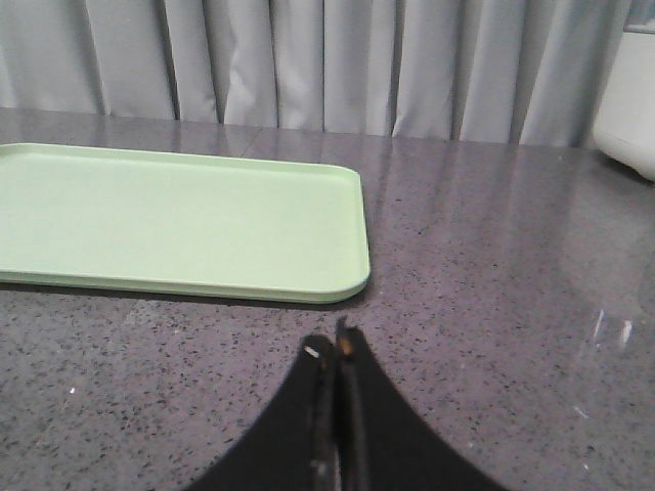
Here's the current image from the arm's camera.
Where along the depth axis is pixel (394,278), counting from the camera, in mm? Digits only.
346
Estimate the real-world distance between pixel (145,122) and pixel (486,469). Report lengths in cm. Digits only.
65.4
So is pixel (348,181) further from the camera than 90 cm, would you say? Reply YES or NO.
NO
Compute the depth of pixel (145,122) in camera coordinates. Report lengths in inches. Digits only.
28.3
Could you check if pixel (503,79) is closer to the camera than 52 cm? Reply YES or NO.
NO
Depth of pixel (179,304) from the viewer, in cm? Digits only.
30.1
